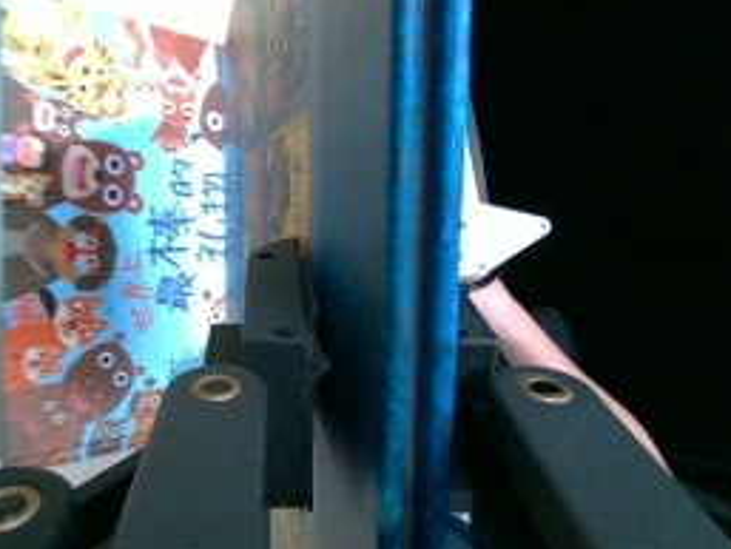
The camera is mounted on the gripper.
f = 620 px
Pixel (52,510) has a depth from the camera of 5.6 cm.
Pixel (374,359) has a depth from the camera of 7.4 cm.
Pixel (601,160) has a depth from the camera of 121.2 cm.
Pixel (365,433) has a depth from the camera of 7.7 cm.
Pixel (729,169) has a depth from the camera of 113.2 cm.
Pixel (200,260) has a depth from the camera of 40.6 cm.
Pixel (155,92) has a depth from the camera of 37.4 cm.
